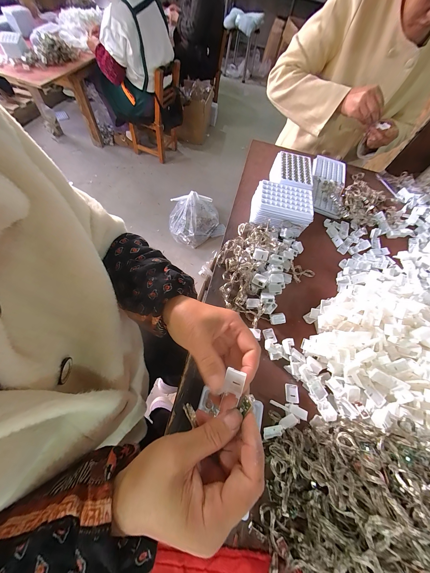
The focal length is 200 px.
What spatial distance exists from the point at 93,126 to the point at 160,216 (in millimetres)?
898

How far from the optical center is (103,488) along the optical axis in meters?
0.155

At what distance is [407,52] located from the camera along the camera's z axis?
571 millimetres

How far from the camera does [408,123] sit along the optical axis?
0.779 m

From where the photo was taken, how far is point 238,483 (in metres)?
0.142

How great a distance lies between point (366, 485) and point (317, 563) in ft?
0.322

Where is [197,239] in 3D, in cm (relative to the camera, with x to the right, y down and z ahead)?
(-10.9, -30.1, 128.6)

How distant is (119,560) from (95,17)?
2.584m

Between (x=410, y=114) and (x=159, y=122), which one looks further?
(x=159, y=122)

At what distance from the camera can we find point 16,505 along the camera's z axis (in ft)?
0.574

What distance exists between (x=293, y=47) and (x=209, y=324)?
0.953 meters

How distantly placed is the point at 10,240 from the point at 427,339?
536 millimetres

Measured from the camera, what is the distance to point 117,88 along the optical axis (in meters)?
1.351

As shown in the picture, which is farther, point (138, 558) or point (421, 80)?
point (421, 80)

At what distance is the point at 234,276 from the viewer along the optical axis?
0.405m

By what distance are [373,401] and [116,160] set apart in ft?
6.835

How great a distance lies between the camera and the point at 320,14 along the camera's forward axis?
56.2 centimetres

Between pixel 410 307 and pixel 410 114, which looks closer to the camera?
pixel 410 307

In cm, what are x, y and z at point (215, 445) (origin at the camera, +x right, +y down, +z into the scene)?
(0.0, 12.6, 15.9)

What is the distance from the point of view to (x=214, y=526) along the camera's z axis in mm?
128

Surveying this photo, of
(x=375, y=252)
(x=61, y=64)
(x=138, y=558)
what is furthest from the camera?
(x=61, y=64)

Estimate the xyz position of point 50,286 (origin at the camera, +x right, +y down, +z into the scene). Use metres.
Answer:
(-0.150, 0.000, 0.183)

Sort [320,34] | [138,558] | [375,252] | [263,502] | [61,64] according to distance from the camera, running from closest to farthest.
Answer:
[138,558]
[263,502]
[375,252]
[320,34]
[61,64]
